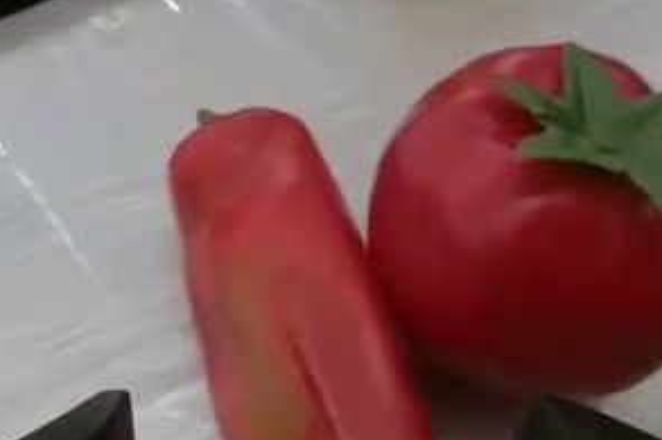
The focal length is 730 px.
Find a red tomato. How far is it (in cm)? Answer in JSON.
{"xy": [556, 215], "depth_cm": 12.2}
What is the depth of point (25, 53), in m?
0.237
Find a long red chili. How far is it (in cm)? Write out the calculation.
Location: (308, 384)
Edge pixels: (220, 432), (407, 366)
Size in pixels = √((407 − 220)² + (432 − 366)²) = 198 px
Real size ≈ 4.1 cm
Depth = focal length × real size ÷ size in pixels = 730 × 4.1 ÷ 198 = 15.1 cm
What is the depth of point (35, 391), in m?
0.174
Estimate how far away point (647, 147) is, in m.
0.122
